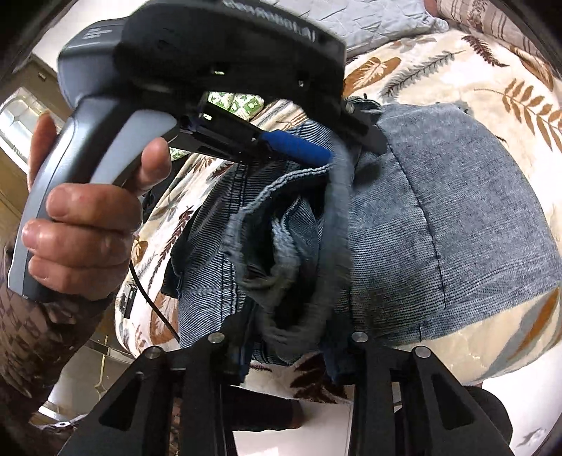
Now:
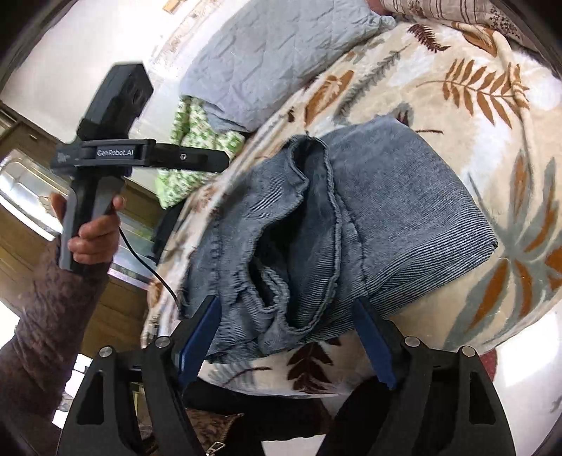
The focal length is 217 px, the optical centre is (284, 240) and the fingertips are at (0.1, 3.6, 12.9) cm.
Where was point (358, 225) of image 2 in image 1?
[427, 212]
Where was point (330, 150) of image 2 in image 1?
[388, 122]
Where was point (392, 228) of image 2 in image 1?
[470, 225]
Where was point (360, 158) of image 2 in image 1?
[430, 139]
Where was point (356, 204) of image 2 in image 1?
[425, 187]
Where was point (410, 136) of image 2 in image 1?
[488, 133]
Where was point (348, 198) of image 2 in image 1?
[415, 178]
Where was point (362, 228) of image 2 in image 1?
[433, 218]
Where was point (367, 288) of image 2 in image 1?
[445, 300]
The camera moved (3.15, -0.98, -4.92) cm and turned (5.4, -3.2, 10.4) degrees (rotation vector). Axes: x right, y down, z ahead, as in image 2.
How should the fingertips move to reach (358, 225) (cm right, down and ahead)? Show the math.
In image 1: (427, 212)
Lens distortion: too large to triangulate
Depth by eye ≈ 14.4 cm
Right of the camera ≈ 5.1 cm
Down from the camera ≈ -1.1 cm
From the fingertips = (right, down, depth) - fingertips = (5.1, -1.1, 14.4) - (0.1, 3.6, 12.9) = (5.0, -4.7, 1.5) cm
Would the fingertips close on that exact spot? no
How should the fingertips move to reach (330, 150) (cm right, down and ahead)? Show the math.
In image 1: (388, 122)
Lens distortion: too large to triangulate
Depth by eye ≈ 19.5 cm
Right of the camera ≈ 4.4 cm
Down from the camera ≈ -8.8 cm
From the fingertips = (right, down, depth) - fingertips = (4.4, -8.8, 19.5) - (0.1, 3.6, 12.9) = (4.3, -12.4, 6.6) cm
Would the fingertips close on that exact spot? no
